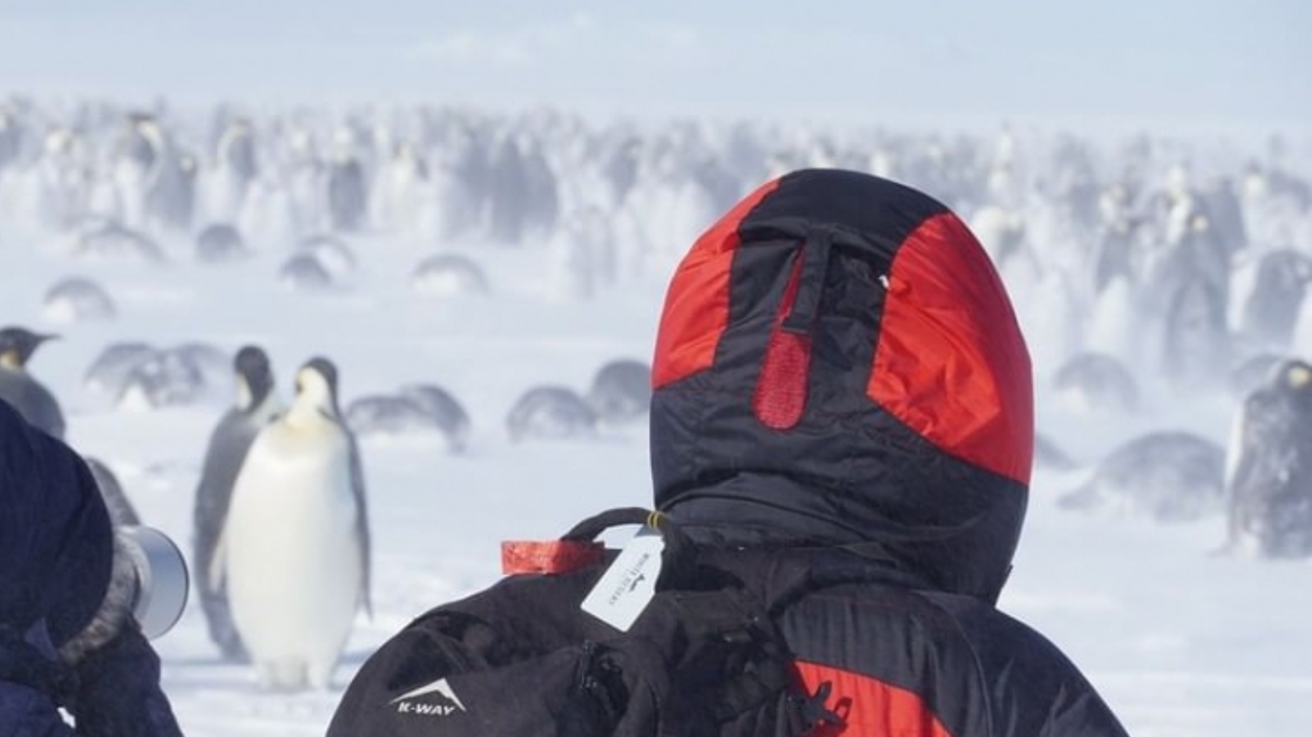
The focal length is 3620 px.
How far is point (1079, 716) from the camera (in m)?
2.60
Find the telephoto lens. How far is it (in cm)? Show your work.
Position in the image: (154, 577)
Edge pixels: (139, 526), (166, 632)
Apparent size = √((166 − 139)² + (632 − 526)²) = 109 px
True size ≈ 10.1 cm
Depth = focal length × true size ÷ apparent size = 3620 × 10.1 ÷ 109 = 335.4 cm
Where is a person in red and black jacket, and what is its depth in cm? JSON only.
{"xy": [920, 659], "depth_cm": 264.4}
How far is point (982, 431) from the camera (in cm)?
272.9
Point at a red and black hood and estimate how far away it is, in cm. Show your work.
Position in the image: (847, 382)
Edge pixels: (716, 225), (1004, 579)
Apparent size = √((1004 − 716)² + (579 − 225)²) = 456 px
True size ≈ 34.9 cm
Depth = focal length × true size ÷ apparent size = 3620 × 34.9 ÷ 456 = 277.1 cm
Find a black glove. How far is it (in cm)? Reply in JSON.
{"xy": [119, 692], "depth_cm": 325.2}
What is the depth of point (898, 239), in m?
2.77
